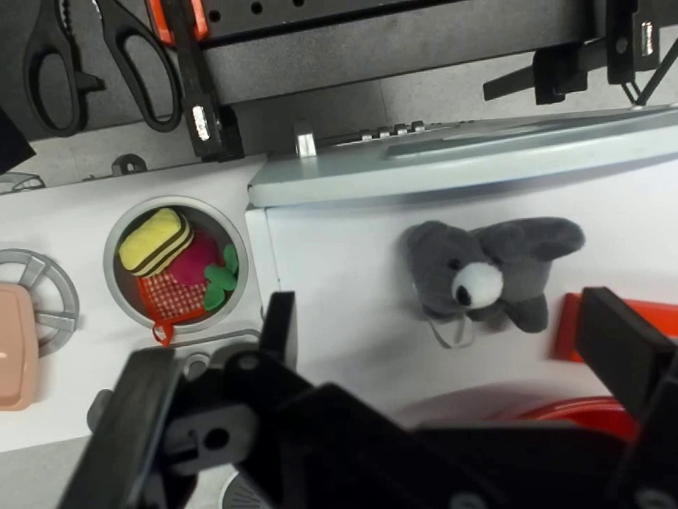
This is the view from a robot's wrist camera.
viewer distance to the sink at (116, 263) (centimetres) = 59
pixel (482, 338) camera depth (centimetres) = 24
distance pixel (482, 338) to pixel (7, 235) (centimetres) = 55
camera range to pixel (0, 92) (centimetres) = 32
